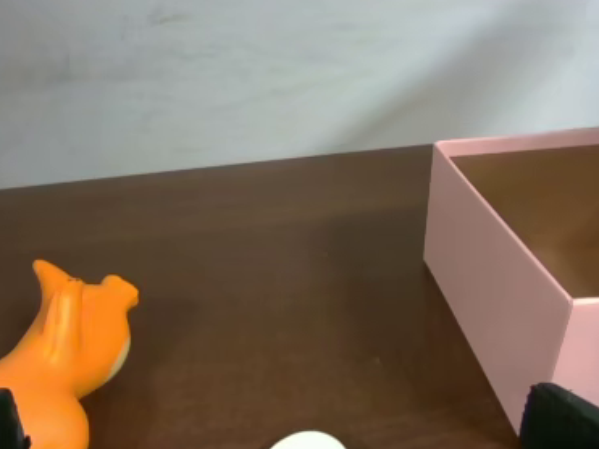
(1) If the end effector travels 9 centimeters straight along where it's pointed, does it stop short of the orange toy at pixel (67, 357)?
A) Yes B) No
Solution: A) Yes
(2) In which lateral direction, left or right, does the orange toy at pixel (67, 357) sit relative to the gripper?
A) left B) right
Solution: A) left
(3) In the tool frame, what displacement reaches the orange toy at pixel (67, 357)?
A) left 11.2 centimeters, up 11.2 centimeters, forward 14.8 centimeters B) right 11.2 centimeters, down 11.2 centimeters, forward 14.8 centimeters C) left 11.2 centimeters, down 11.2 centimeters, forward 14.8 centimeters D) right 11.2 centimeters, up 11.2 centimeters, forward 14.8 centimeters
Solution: C) left 11.2 centimeters, down 11.2 centimeters, forward 14.8 centimeters
